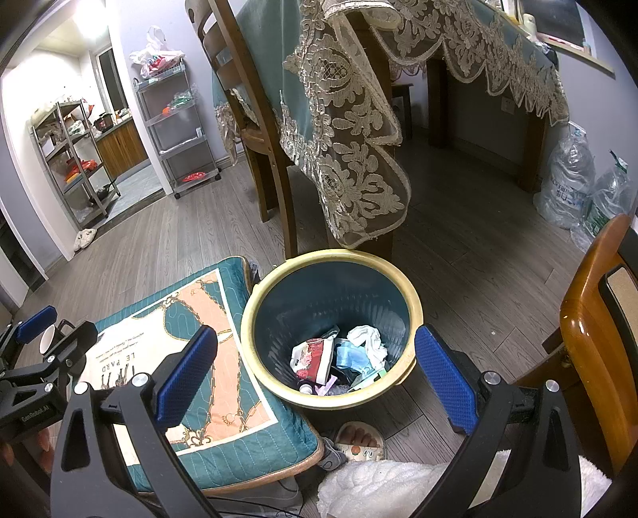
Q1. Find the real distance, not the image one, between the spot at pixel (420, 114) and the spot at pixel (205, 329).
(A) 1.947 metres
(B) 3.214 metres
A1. A

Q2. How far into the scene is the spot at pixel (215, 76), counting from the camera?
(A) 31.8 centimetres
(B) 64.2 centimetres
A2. B

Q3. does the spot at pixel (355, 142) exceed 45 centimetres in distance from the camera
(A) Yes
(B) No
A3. B

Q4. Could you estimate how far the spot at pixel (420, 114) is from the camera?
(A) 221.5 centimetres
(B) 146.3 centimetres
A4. B

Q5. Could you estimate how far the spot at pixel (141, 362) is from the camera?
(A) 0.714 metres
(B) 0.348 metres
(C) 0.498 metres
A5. B

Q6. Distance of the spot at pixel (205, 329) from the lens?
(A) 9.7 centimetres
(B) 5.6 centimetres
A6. A

